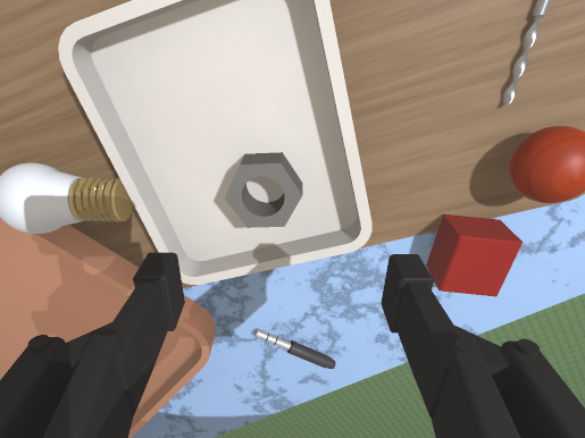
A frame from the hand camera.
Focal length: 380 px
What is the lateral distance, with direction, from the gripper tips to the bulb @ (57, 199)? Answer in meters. 0.125 m left
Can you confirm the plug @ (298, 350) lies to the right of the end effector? yes
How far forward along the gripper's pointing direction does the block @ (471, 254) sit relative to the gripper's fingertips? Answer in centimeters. approximately 7.4 cm
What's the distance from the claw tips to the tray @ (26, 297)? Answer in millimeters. approximately 247 mm
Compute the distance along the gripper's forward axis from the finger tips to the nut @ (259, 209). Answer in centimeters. approximately 9.5 cm
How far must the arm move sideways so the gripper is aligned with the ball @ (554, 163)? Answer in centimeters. 13.1 cm right
